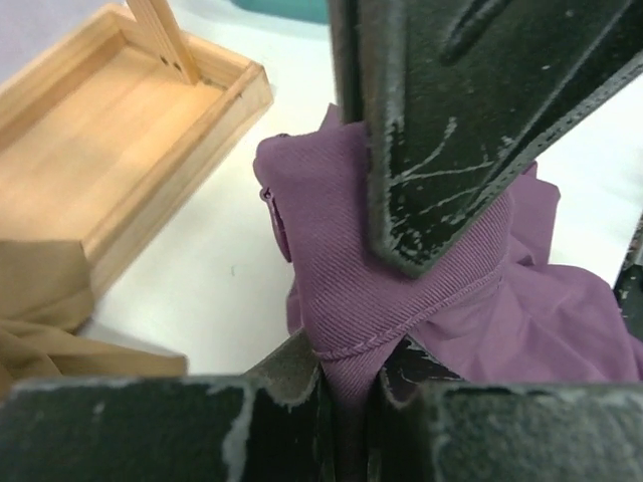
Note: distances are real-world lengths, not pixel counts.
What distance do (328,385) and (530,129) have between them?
0.05 meters

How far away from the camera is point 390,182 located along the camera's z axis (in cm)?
6.6

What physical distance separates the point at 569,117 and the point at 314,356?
0.206 ft

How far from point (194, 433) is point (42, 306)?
39.6cm

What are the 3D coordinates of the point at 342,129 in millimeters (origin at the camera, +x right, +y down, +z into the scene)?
(4, -19, 75)

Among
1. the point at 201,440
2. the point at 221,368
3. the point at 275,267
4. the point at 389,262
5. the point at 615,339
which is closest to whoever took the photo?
the point at 201,440

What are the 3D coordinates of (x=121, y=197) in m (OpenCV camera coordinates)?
(-0.205, -0.045, 0.463)

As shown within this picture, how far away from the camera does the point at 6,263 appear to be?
1.243 feet

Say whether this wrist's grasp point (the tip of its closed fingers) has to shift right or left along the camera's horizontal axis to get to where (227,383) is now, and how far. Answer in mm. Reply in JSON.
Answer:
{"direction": "left", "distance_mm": 18}

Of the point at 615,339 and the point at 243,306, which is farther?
the point at 243,306

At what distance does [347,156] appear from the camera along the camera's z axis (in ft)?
0.25

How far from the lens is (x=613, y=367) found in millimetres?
315

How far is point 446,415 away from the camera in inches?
1.21

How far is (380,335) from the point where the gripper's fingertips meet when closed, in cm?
6.5

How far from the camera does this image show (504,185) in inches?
2.78

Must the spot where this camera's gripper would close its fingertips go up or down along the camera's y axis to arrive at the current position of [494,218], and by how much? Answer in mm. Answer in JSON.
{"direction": "up", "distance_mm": 24}

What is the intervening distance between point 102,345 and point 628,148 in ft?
1.76

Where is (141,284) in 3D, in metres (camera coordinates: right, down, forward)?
(-0.168, 0.041, 0.422)

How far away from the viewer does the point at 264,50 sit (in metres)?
0.55

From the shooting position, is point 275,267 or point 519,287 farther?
point 275,267

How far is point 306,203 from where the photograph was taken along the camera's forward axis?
79mm

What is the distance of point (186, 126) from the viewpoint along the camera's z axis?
0.50m

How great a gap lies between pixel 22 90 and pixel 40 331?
0.30 meters

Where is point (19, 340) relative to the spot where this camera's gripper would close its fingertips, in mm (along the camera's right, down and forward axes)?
(-219, 50, 168)

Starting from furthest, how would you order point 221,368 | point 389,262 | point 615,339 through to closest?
1. point 221,368
2. point 615,339
3. point 389,262

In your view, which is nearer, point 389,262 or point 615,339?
point 389,262

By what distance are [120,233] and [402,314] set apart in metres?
0.37
